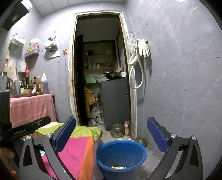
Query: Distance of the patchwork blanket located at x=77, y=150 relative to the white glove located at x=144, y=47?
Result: That's roughly 900 millimetres.
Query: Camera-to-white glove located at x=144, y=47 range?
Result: Roughly 671 millimetres.
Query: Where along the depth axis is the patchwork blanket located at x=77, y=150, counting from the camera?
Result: I'd say 275 millimetres.
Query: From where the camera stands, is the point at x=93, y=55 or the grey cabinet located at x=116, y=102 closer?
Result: It's the grey cabinet located at x=116, y=102.
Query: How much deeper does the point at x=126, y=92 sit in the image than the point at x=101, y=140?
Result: Depth difference is 884 millimetres.
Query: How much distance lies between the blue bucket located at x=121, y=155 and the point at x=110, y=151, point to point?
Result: They're about 92 millimetres apart.
